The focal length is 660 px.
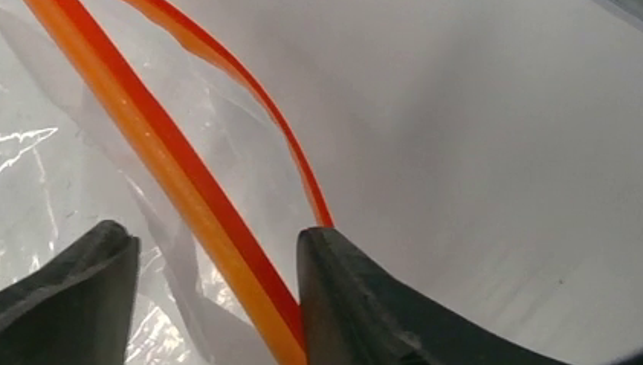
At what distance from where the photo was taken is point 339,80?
0.23 metres

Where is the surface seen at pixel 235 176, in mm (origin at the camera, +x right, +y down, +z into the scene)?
(-31, -2, 237)

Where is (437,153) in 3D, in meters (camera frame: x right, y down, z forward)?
(0.039, -0.010, 0.233)

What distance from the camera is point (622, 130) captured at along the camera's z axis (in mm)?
225

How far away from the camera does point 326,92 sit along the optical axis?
0.775ft

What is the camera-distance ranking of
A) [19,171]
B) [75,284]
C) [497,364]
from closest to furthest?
[497,364], [75,284], [19,171]

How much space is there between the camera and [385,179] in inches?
9.29

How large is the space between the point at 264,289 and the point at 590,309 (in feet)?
0.44

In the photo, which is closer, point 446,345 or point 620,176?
point 446,345

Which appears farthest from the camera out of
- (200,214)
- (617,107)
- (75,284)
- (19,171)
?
(19,171)

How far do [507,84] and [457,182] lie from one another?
0.119ft

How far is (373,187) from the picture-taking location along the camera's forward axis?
9.32 inches

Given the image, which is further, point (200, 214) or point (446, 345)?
point (200, 214)

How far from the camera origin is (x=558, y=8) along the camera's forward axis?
0.738 feet

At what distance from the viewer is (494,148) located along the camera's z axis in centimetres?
23.1

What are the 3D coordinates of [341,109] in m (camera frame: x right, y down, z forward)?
(0.006, -0.026, 0.236)

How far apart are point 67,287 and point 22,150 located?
0.18 metres

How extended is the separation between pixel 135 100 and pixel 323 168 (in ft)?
0.34

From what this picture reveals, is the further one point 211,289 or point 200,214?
point 211,289

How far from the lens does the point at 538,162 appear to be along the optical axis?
0.23 meters

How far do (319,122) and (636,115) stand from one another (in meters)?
0.10

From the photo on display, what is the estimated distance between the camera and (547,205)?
0.23 m
